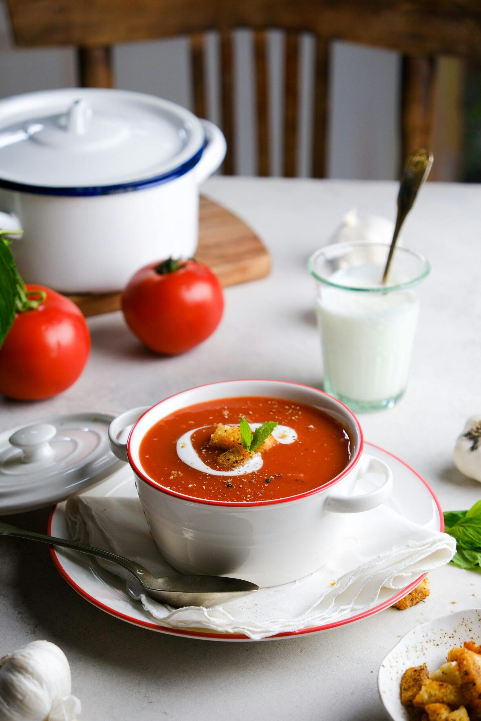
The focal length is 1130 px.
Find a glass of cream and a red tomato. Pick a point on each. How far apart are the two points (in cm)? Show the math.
Glass of cream: pixel (367, 321), depth ≈ 74.3 cm
Red tomato: pixel (173, 305), depth ≈ 81.6 cm
Gap in the image plane ≈ 13.2 cm
Depth gap = 81.6 - 74.3 = 7.3 cm
Straight-line distance = sqrt(gap in the image plane^2 + depth gap^2) = sqrt(13.2^2 + 7.3^2) = 15.1 cm
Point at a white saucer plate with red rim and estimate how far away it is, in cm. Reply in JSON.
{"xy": [134, 613], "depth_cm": 57.1}
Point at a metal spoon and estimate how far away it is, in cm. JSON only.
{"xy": [408, 194], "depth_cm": 75.8}
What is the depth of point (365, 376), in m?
0.762
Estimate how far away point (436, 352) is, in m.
0.852
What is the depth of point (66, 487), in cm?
63.4
